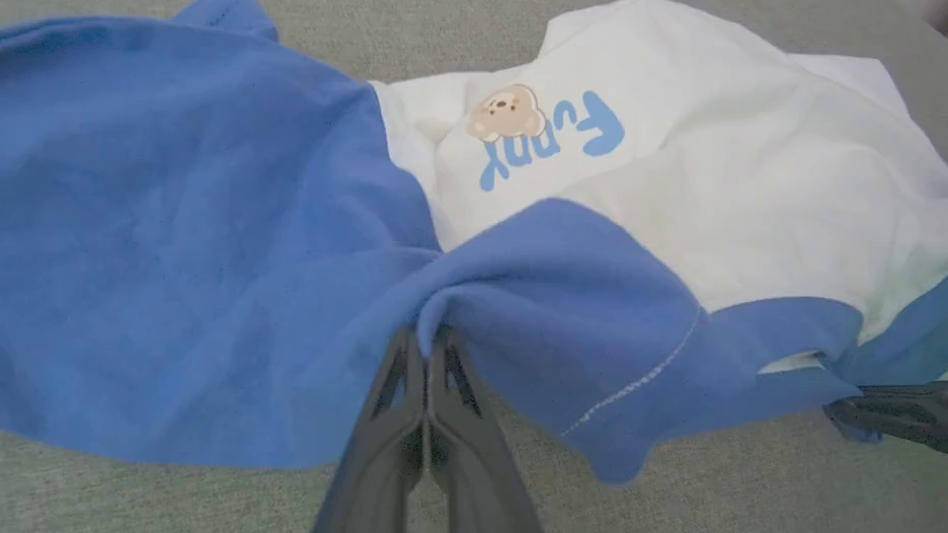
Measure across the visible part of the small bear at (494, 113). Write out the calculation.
True span ≈ 2.5 cm
Edge pixels: (470, 118), (537, 107)
Apparent span = √((537 - 470)² + (118 - 107)²) = 68 px
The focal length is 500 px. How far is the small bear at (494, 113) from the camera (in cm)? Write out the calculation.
Depth = focal length · true span / apparent span = 500 · 2.5 / 68 = 18.4 cm
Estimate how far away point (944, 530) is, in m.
0.201
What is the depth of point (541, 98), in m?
0.187
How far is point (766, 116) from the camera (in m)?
0.199
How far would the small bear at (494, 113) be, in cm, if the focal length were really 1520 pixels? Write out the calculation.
Depth = focal length · true span / apparent span = 1520 · 2.5 / 68 = 55.9 cm
